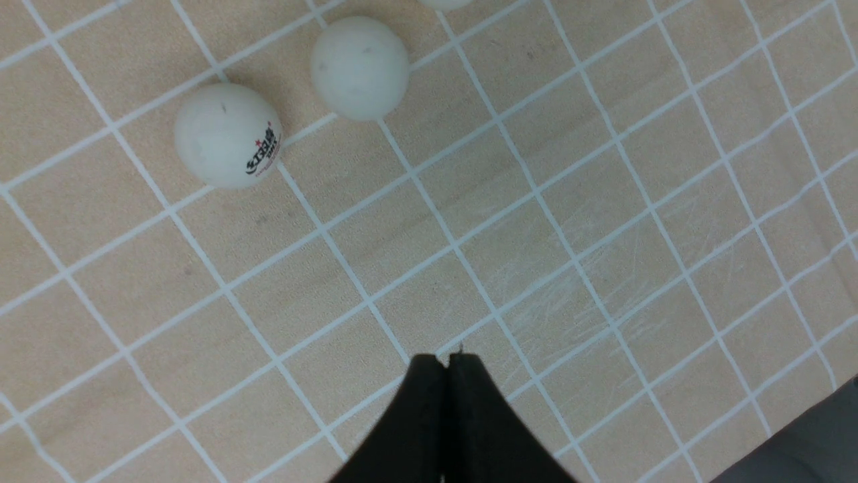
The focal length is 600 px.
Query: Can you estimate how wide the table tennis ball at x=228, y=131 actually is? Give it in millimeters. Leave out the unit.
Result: 38
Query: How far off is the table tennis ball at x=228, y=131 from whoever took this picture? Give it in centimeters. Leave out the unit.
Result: 22
